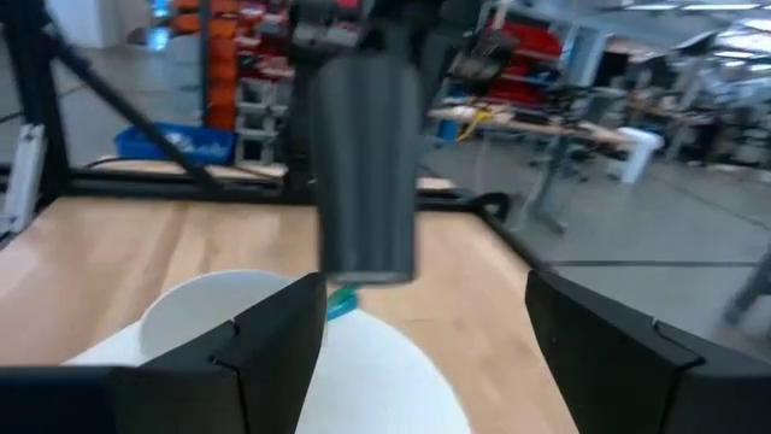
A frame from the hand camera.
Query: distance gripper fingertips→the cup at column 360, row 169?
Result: 12.0cm
